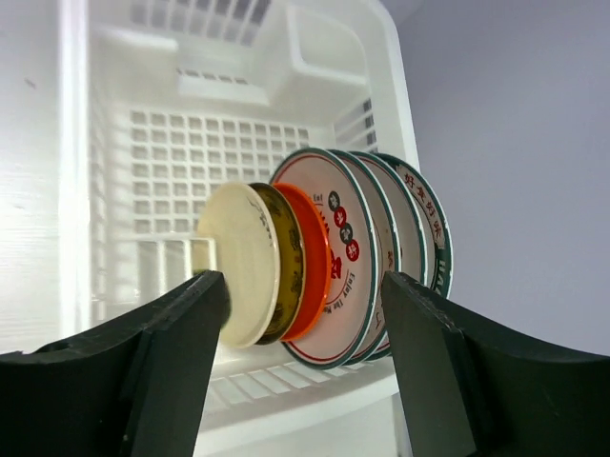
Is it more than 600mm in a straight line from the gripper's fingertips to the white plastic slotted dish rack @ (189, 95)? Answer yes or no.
No.
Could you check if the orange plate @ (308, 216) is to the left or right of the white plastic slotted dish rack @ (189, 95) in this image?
right
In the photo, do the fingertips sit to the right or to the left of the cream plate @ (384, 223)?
left
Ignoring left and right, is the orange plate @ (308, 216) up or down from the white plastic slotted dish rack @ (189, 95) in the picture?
down
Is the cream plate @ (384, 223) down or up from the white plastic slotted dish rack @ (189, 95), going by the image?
down
